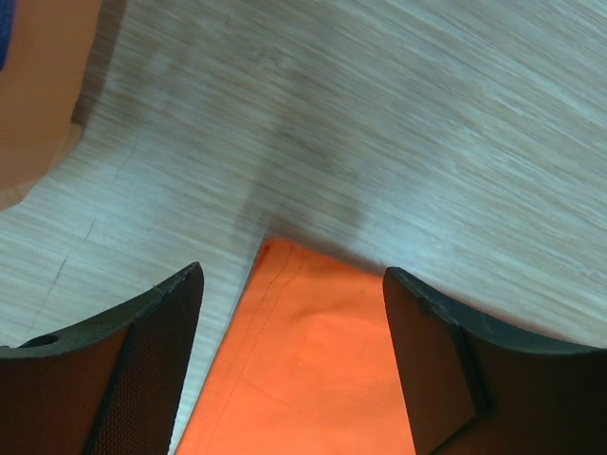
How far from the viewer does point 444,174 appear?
0.549ft

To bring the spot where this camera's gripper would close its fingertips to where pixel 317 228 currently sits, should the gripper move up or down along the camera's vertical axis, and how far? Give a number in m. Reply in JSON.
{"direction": "up", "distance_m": 0.019}

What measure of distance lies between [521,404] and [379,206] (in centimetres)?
11.6

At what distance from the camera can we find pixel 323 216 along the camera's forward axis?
171mm

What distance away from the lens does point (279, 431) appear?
0.704 ft

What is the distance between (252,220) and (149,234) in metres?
0.048

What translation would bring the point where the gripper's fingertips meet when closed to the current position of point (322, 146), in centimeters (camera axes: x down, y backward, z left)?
(-5.4, -1.1, -1.1)

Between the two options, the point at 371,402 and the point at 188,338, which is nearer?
the point at 188,338

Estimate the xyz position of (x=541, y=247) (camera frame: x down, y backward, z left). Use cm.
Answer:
(0.9, -18.2, -11.7)

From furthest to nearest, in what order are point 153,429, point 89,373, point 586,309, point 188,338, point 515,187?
point 586,309, point 515,187, point 188,338, point 153,429, point 89,373

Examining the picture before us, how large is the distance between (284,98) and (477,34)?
3.22 inches

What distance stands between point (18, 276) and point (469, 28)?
0.747 ft

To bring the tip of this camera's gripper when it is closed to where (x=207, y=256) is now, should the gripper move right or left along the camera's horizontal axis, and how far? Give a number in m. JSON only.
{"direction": "left", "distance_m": 0.042}

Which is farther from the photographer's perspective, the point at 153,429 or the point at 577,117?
the point at 577,117

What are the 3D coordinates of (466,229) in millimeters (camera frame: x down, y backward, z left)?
(0, -177, -77)

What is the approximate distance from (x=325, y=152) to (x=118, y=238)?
0.103 m

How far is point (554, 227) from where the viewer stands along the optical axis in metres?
0.178

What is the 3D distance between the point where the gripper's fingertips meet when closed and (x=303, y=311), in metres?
0.044

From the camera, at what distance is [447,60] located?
15.1 centimetres

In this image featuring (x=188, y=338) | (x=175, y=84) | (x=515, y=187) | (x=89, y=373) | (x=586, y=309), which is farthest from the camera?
(x=586, y=309)

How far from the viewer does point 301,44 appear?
0.147m

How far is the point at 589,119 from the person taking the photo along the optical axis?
6.36 inches

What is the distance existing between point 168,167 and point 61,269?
0.074m

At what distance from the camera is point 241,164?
0.530ft

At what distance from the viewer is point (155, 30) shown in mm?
143

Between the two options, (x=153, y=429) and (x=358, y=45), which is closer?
(x=153, y=429)

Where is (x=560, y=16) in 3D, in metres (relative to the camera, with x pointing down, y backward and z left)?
(-0.085, -0.147, -0.102)
